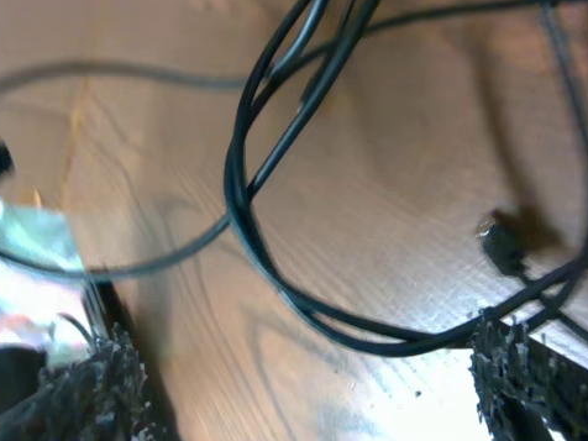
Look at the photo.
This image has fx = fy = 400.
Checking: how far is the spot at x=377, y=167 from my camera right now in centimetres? around 23 cm
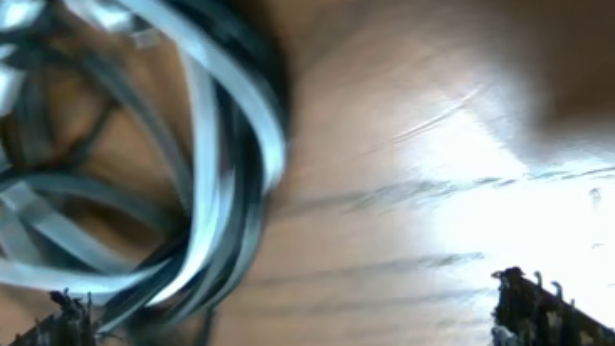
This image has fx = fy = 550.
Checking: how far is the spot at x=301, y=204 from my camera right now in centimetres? around 15 cm
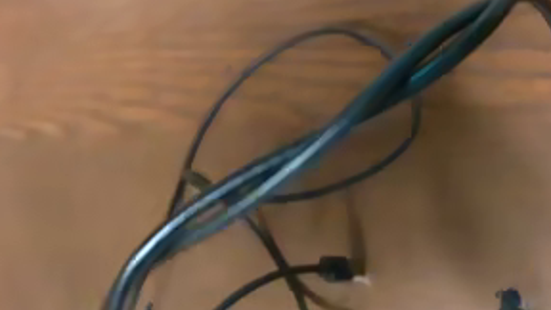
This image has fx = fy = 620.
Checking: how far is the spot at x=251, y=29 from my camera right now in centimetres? around 43 cm
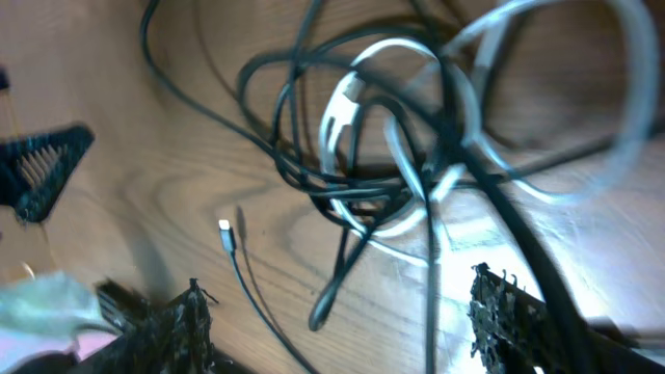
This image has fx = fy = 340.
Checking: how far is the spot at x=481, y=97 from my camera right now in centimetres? around 15 cm
